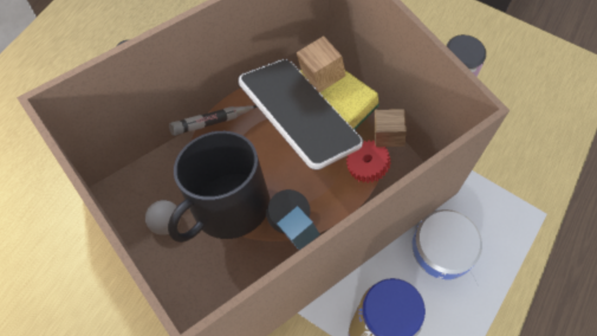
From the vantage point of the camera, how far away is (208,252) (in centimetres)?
78.8

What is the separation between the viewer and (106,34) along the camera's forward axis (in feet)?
3.06

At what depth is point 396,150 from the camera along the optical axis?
0.86 m

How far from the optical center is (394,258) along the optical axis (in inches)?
31.17

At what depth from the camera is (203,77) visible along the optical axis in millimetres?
787

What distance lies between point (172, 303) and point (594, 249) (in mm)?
1312

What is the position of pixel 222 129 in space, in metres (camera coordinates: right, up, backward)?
(-0.097, 0.050, -0.804)

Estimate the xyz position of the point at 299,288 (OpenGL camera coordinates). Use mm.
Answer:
(2, -126, -654)

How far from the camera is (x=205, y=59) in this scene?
29.87 inches

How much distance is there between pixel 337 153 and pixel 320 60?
10.8 centimetres

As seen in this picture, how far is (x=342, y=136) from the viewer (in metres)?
0.68

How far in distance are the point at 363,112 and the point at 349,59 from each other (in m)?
0.18

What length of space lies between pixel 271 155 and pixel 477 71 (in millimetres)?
285

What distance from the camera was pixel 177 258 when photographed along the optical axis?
2.573 ft

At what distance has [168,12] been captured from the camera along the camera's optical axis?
0.95 metres

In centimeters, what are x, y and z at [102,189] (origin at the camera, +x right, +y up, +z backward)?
(-25.4, -2.8, -82.2)
